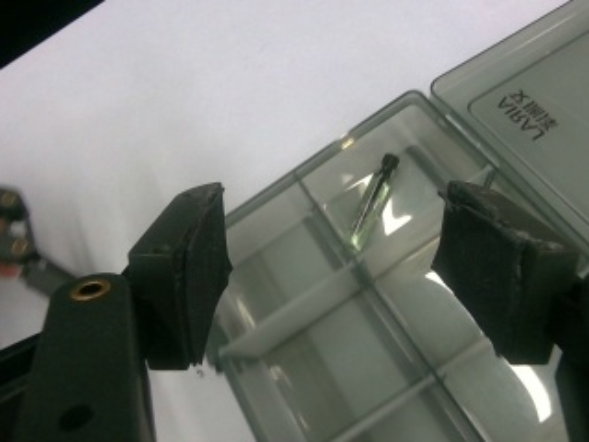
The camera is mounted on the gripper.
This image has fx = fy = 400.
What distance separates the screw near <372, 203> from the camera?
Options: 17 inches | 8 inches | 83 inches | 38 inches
8 inches

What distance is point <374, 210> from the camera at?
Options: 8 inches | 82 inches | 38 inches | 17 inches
8 inches

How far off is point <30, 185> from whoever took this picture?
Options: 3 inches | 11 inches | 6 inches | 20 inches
11 inches

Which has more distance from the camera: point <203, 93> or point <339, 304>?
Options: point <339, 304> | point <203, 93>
point <203, 93>

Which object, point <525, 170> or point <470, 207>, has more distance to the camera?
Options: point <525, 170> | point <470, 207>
point <525, 170>

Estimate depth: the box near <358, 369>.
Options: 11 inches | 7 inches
7 inches

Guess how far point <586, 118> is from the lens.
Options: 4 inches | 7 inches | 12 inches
7 inches

